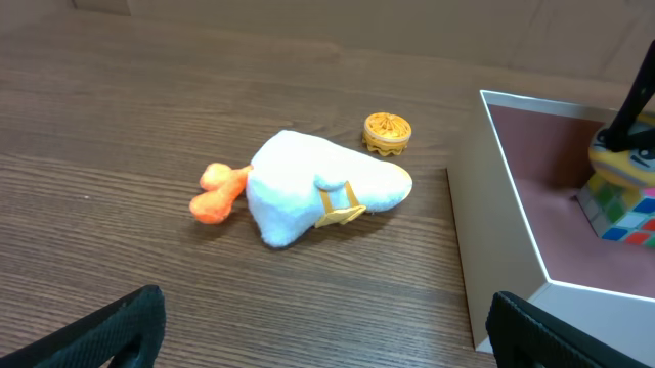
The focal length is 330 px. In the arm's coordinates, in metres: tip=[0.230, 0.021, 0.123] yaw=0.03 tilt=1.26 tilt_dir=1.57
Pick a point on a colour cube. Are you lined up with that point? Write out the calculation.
Colour cube: pixel (617, 208)
Where the gripper would land if lowered vertically: below the picture
Error right in the picture ≈ 0.263 m
Error up in the picture ≈ 0.147 m
Picture right, in the arm's axes = (cos(yaw), sin(yaw)) = (cos(0.03), sin(0.03)) = (1.000, 0.030)
Picture up, in the arm's axes = (-sin(yaw), cos(yaw)) = (-0.030, 1.000)
Move = error right × picture right + error up × picture up = 0.263 × (1.000, 0.030) + 0.147 × (-0.030, 1.000) = (0.259, 0.155) m
New position = tip + move = (0.230, 0.021) + (0.259, 0.155) = (0.489, 0.176) m
Distance to move = √(0.259² + 0.155²) = 0.302 m
Lined up (within 0.02 m)? 0.302 ≥ 0.02, so no
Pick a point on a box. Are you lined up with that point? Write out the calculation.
Box: pixel (535, 255)
Where the gripper would land if lowered vertically: below the picture
Error right in the picture ≈ 0.110 m
Error up in the picture ≈ 0.051 m
Picture right, in the arm's axes = (cos(yaw), sin(yaw)) = (cos(0.03), sin(0.03)) = (1.000, 0.030)
Picture up, in the arm's axes = (-sin(yaw), cos(yaw)) = (-0.030, 1.000)
Move = error right × picture right + error up × picture up = 0.110 × (1.000, 0.030) + 0.051 × (-0.030, 1.000) = (0.108, 0.054) m
New position = tip + move = (0.230, 0.021) + (0.108, 0.054) = (0.338, 0.075) m
Distance to move = √(0.108² + 0.054²) = 0.121 m
Lined up (within 0.02 m)? 0.121 ≥ 0.02, so no
